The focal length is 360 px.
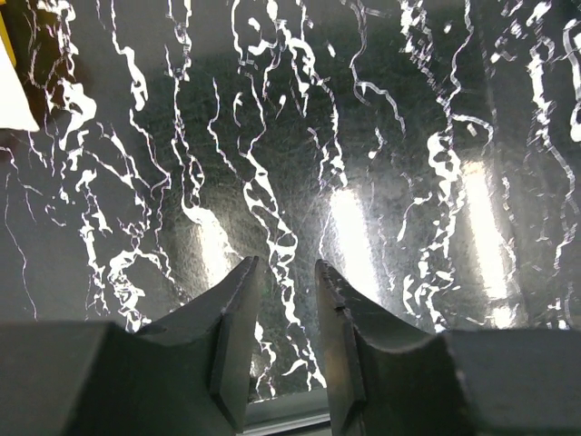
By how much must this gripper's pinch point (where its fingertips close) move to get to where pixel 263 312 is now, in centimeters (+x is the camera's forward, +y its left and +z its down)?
(16.5, 2.3, 6.1)

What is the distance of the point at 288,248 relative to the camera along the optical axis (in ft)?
1.021

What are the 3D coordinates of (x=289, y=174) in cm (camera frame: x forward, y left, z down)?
(30.7, 0.2, -4.0)

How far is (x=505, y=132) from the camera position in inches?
12.18

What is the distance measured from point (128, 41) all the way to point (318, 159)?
189 millimetres

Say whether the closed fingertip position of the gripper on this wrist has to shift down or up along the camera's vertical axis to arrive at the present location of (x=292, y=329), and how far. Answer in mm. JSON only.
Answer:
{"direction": "down", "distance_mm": 77}

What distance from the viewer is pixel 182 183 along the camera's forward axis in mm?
305

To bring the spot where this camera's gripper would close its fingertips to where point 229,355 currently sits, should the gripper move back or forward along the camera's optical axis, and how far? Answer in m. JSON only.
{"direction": "back", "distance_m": 0.075}

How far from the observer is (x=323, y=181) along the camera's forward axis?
1.011 ft

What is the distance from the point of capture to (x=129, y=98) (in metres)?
0.300

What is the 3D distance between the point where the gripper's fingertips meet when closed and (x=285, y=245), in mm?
162

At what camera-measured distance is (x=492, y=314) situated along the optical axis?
1.048ft

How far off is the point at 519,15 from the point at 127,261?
1.319ft

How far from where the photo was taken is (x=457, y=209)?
313 millimetres

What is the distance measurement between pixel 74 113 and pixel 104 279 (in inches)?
5.71

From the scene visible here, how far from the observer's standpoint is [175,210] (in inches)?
12.07

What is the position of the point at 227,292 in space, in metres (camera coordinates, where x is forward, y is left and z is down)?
(0.101, 0.018, 0.020)

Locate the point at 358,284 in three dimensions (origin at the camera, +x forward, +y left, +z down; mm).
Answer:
(315, -59, 56)

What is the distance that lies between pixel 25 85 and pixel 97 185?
0.336ft

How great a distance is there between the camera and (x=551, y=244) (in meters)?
0.317

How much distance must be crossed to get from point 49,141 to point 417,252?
334 mm

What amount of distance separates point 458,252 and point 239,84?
0.797 ft
